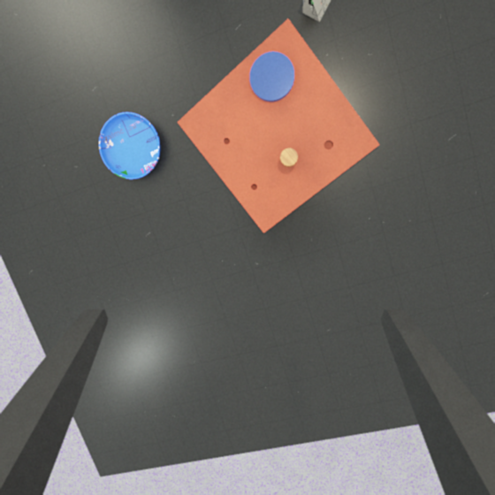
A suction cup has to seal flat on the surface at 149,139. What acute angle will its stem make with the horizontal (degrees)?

90

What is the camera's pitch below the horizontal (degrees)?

76

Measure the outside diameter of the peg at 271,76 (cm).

5.1

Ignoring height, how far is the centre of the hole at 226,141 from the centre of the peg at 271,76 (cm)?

8.8

